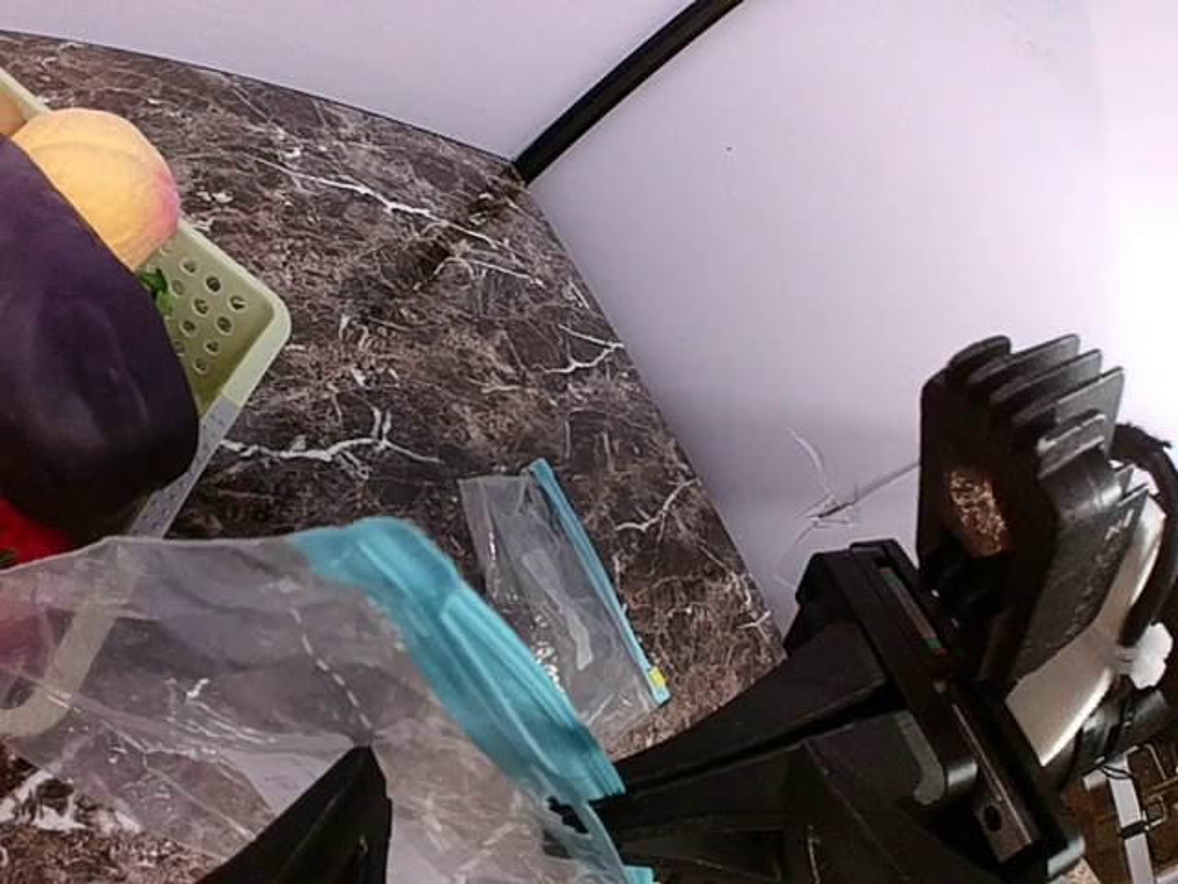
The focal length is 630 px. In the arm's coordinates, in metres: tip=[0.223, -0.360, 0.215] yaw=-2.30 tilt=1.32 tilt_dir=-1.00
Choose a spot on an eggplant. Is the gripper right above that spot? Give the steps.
Eggplant: at (100, 422)
Where the gripper would land: (221, 835)
Offset right in the image ≈ -0.097 m
Offset up in the image ≈ 0.070 m
Image right, in the arm's axes = (cos(yaw), sin(yaw)) = (cos(-2.30), sin(-2.30)) = (-0.666, -0.746)
Image up, in the arm's axes = (-sin(yaw), cos(yaw)) = (0.746, -0.666)
Move = offset right · image right + offset up · image up = -0.097 · (-0.666, -0.746) + 0.070 · (0.746, -0.666) = (0.117, 0.026) m
New position = tip + move = (0.223, -0.360) + (0.117, 0.026) = (0.340, -0.334) m
Distance to move = √(0.117² + 0.026²) = 0.120 m
Lined up (within 0.02 m)? 0.120 ≥ 0.02, so no
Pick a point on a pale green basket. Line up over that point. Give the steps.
Pale green basket: at (227, 323)
Where the gripper would land: (221, 835)
Offset right in the image ≈ -0.087 m
Offset up in the image ≈ 0.196 m
Image right, in the arm's axes = (cos(yaw), sin(yaw)) = (cos(-2.30), sin(-2.30)) = (-0.666, -0.746)
Image up, in the arm's axes = (-sin(yaw), cos(yaw)) = (0.746, -0.666)
Move = offset right · image right + offset up · image up = -0.087 · (-0.666, -0.746) + 0.196 · (0.746, -0.666) = (0.204, -0.066) m
New position = tip + move = (0.223, -0.360) + (0.204, -0.066) = (0.427, -0.426) m
Distance to move = √(0.204² + (-0.066)²) = 0.214 m
Already lined up (within 0.02 m)? 0.214 ≥ 0.02, so no
